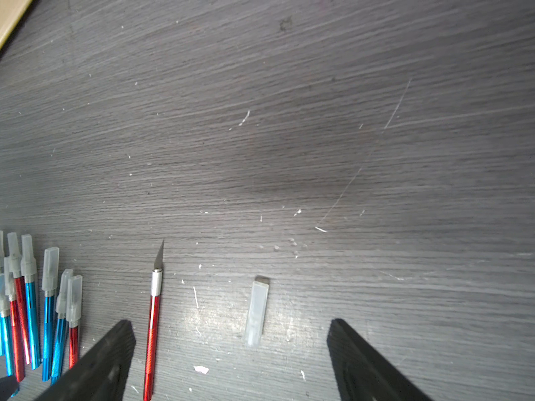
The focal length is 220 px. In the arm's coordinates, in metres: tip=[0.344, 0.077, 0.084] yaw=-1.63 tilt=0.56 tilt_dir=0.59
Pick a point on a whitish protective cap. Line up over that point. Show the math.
Whitish protective cap: at (73, 295)
Going straight down, the gripper lands at: (272, 274)
Offset right in the image ≈ -0.206 m
Offset up in the image ≈ -0.044 m
Image right, in the arm's axes = (cos(yaw), sin(yaw)) = (cos(-1.63), sin(-1.63)) = (-0.059, -0.998)
Image up, in the arm's axes = (-sin(yaw), cos(yaw)) = (0.998, -0.059)
Move = offset right × image right + offset up × image up = -0.206 × (-0.059, -0.998) + (-0.044) × (0.998, -0.059) = (-0.032, 0.208) m
Target = tip + move = (0.344, 0.077) + (-0.032, 0.208) = (0.312, 0.285) m
Length of the move = √((-0.032)² + 0.208²) = 0.210 m
Already lined up (within 0.02 m)? 0.210 ≥ 0.02, so no
